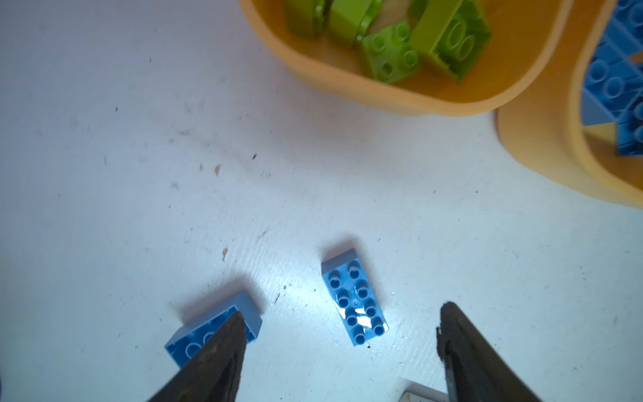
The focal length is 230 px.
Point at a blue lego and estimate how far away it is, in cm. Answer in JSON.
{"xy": [195, 332], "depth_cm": 17.2}
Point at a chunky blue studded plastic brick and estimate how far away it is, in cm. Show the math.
Position in the image: (345, 277)
Opposite edges: (335, 306), (372, 289)
Span in the image = sqrt((372 - 335)**2 + (306 - 289)**2) = 41 px
Actual span ~ 3.0 cm
Distance = focal length * actual span / span in the image = 230 * 3.0 / 41 = 16.8 cm
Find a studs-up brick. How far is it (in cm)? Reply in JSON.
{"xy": [353, 14], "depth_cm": 13.4}
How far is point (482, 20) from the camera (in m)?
0.135
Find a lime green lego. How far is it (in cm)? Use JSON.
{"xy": [387, 55], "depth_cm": 14.9}
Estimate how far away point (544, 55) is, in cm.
11.1
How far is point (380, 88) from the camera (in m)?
0.110
